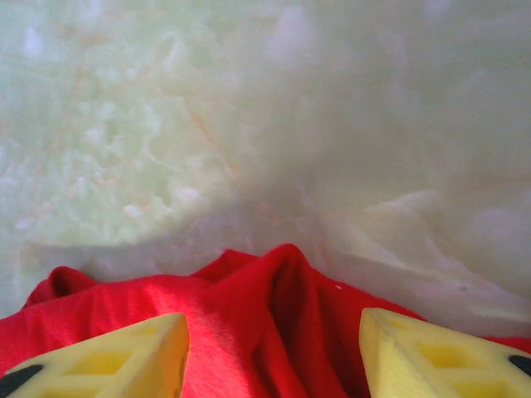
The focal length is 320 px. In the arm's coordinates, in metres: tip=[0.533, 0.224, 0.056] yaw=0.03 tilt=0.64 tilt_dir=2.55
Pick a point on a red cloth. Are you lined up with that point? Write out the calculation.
Red cloth: at (274, 325)
Spot straight below the gripper: (274, 325)
Error right in the image: about -0.001 m
Error up in the image: about 0.000 m
Image right, in the arm's axes = (cos(yaw), sin(yaw)) = (cos(0.03), sin(0.03)) = (1.000, 0.030)
Image up, in the arm's axes = (-sin(yaw), cos(yaw)) = (-0.030, 1.000)
Move = error right * image right + error up * image up = -0.001 * (1.000, 0.030) + 0.000 * (-0.030, 1.000) = (-0.001, 0.000) m
New position = tip + move = (0.533, 0.224) + (-0.001, 0.000) = (0.532, 0.224) m
Distance to move = sqrt((-0.001)^2 + 0.000^2) = 0.001 m
Lined up (within 0.02 m)? 0.001 < 0.02, so yes
